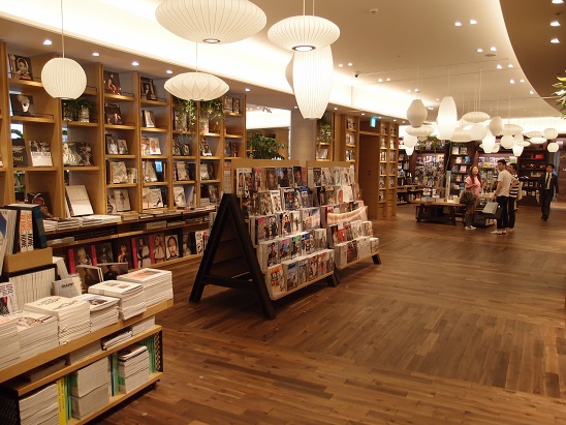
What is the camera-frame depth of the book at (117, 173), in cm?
665.0
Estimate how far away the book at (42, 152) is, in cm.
634.2
